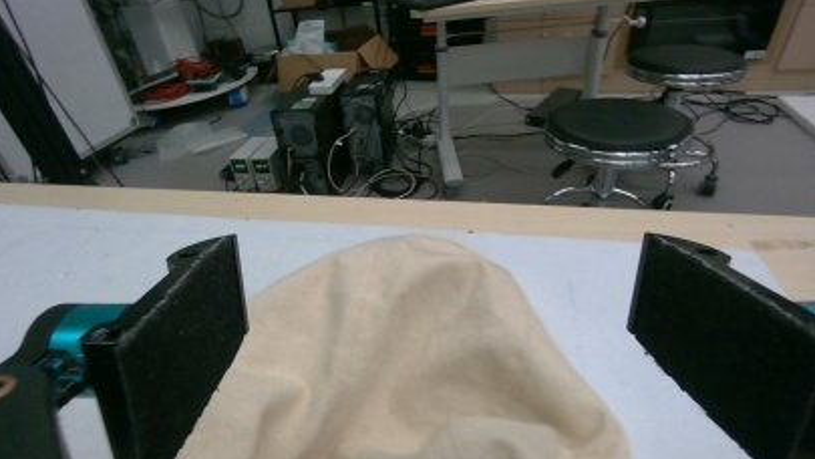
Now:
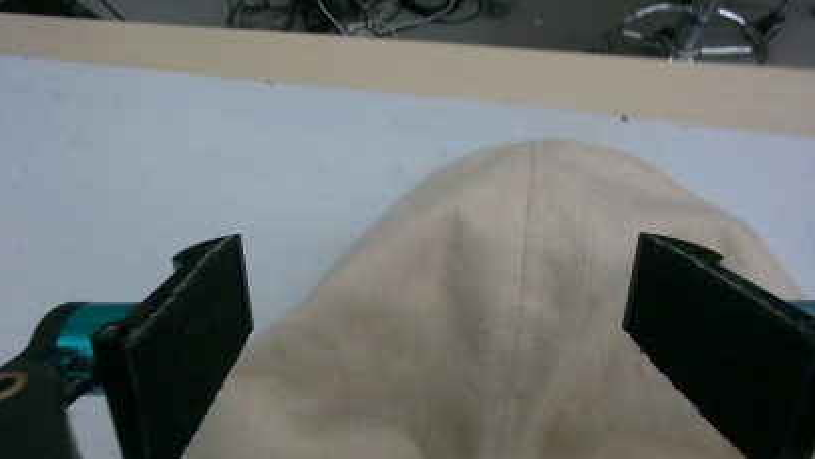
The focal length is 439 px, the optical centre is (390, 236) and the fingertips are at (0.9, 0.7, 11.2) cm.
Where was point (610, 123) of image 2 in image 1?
[461, 235]
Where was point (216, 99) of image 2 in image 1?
[209, 230]
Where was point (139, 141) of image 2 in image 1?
[153, 254]
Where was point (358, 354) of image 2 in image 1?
[275, 328]
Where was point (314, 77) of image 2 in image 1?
[279, 216]
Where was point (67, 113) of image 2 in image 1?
[103, 240]
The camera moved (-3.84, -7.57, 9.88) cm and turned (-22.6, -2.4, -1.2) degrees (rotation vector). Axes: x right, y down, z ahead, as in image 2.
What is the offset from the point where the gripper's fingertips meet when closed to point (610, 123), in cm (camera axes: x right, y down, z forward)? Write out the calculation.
Match in image 1: (461, 235)
Lens distortion: small
Without the rotation = (461, 235) rotated by (22.6, 2.4, 1.2) degrees = (489, 53)
Shift in x = 489 - 610 = -121 px
Pixels from centre = 489 - 390 = 99 px
Depth = (focal length * move right - pixels from centre * move ahead) / shift = (439 * (-3.84) - 99 * 9.88) / (-121) = (-1685.76 - 978.12) / (-121) = -2663.88 / (-121) = 22.0 cm
Right of the camera = (x - centre x) * depth / focal length = (610 - 390) * 22.0 / 439 = 11.0 cm
Down from the camera = (y - centre y) * depth / focal length = (123 - 236) * 22.0 / 439 = -5.7 cm
From the fingertips = (right, down, depth) - fingertips = (11.0, -5.7, 22.0) - (0.9, 0.7, 11.2) = (10.1, -6.4, 10.8) cm
Between the fingers? no
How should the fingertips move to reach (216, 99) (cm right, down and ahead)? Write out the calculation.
Match in image 1: (209, 230)
Lens distortion: small
Without the rotation = (209, 230) rotated by (22.6, 2.4, 1.2) degrees = (217, 44)
Shift in y = 44 - 99 = -55 px
Pixels from centre = 44 - 236 = -192 px
Depth = (focal length * move down - pixels from centre * move ahead) / shift = (439 * (-7.57) - (-192) * 9.88) / (-55) = (-3323.23 - (-1896.96)) / (-55) = -1426.27 / (-55) = 25.9 cm
Right of the camera = (x - centre x) * depth / focal length = (216 - 390) * 25.9 / 439 = -10.3 cm
Down from the camera = (y - centre y) * depth / focal length = (99 - 236) * 25.9 / 439 = -8.1 cm
From the fingertips = (right, down, depth) - fingertips = (-10.3, -8.1, 25.9) - (0.9, 0.7, 11.2) = (-11.2, -8.8, 14.7) cm
Between the fingers? no
